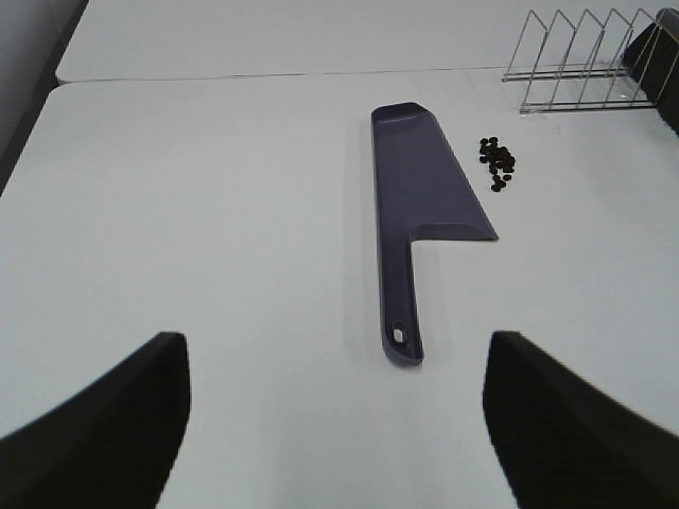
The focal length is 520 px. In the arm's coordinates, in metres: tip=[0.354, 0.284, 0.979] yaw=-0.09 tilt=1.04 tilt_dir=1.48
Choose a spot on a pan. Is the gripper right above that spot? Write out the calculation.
Pan: at (424, 203)
Going straight down, the gripper lands: below the image
Gap right in the image ≈ 0.089 m
Gap up in the image ≈ 0.283 m
Image right, in the arm's axes = (cos(yaw), sin(yaw)) = (cos(-0.09), sin(-0.09)) = (0.996, -0.090)
Image up, in the arm's axes = (-sin(yaw), cos(yaw)) = (0.090, 0.996)
Move = gap right · image right + gap up · image up = 0.089 · (0.996, -0.090) + 0.283 · (0.090, 0.996) = (0.114, 0.274) m
Target = tip + move = (0.354, 0.284) + (0.114, 0.274) = (0.468, 0.558) m
Length of the move = √(0.114² + 0.274²) = 0.297 m
Lined up (within 0.02 m)? 0.297 ≥ 0.02, so no
